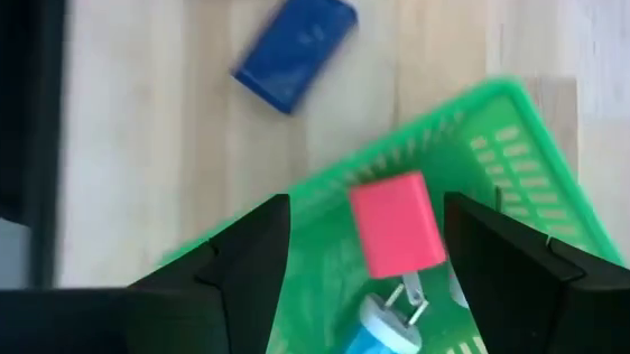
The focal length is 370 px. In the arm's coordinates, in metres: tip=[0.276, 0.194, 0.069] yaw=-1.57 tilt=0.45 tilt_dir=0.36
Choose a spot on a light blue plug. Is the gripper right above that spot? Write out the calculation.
Light blue plug: at (382, 327)
Spot straight below the gripper: (383, 199)
Gap right in the image ~ -0.001 m
Gap up in the image ~ -0.060 m
Image right, in the arm's axes = (cos(yaw), sin(yaw)) = (cos(-1.57), sin(-1.57)) = (0.001, -1.000)
Image up, in the arm's axes = (-sin(yaw), cos(yaw)) = (1.000, 0.001)
Move = gap right * image right + gap up * image up = -0.001 * (0.001, -1.000) + (-0.060) * (1.000, 0.001) = (-0.060, 0.001) m
Goal = tip + move = (0.276, 0.194) + (-0.060, 0.001) = (0.216, 0.195) m
Length of the move = sqrt((-0.060)**2 + 0.001**2) = 0.060 m
Lined up (within 0.02 m)? 0.060 >= 0.02, so no
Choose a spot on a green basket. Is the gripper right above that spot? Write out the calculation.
Green basket: at (510, 165)
Spot straight below the gripper: (383, 199)
Gap right in the image ~ 0.054 m
Gap up in the image ~ 0.015 m
Image right, in the arm's axes = (cos(yaw), sin(yaw)) = (cos(-1.57), sin(-1.57)) = (0.001, -1.000)
Image up, in the arm's axes = (-sin(yaw), cos(yaw)) = (1.000, 0.001)
Move = gap right * image right + gap up * image up = 0.054 * (0.001, -1.000) + 0.015 * (1.000, 0.001) = (0.015, -0.054) m
Goal = tip + move = (0.276, 0.194) + (0.015, -0.054) = (0.291, 0.140) m
Length of the move = sqrt(0.015**2 + (-0.054)**2) = 0.056 m
Lined up (within 0.02 m)? 0.056 >= 0.02, so no
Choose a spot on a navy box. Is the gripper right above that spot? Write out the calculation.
Navy box: at (295, 44)
Spot straight below the gripper: (383, 199)
Gap right in the image ~ -0.045 m
Gap up in the image ~ 0.076 m
Image right, in the arm's axes = (cos(yaw), sin(yaw)) = (cos(-1.57), sin(-1.57)) = (0.001, -1.000)
Image up, in the arm's axes = (-sin(yaw), cos(yaw)) = (1.000, 0.001)
Move = gap right * image right + gap up * image up = -0.045 * (0.001, -1.000) + 0.076 * (1.000, 0.001) = (0.076, 0.045) m
Goal = tip + move = (0.276, 0.194) + (0.076, 0.045) = (0.352, 0.239) m
Length of the move = sqrt(0.076**2 + 0.045**2) = 0.088 m
Lined up (within 0.02 m)? 0.088 >= 0.02, so no
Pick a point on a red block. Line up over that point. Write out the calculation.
Red block: at (397, 224)
Spot straight below the gripper: (383, 199)
Gap right in the image ~ 0.006 m
Gap up in the image ~ -0.011 m
Image right, in the arm's axes = (cos(yaw), sin(yaw)) = (cos(-1.57), sin(-1.57)) = (0.001, -1.000)
Image up, in the arm's axes = (-sin(yaw), cos(yaw)) = (1.000, 0.001)
Move = gap right * image right + gap up * image up = 0.006 * (0.001, -1.000) + (-0.011) * (1.000, 0.001) = (-0.011, -0.006) m
Goal = tip + move = (0.276, 0.194) + (-0.011, -0.006) = (0.265, 0.188) m
Length of the move = sqrt((-0.011)**2 + (-0.006)**2) = 0.013 m
Already lined up (within 0.02 m)? 0.013 < 0.02, so yes
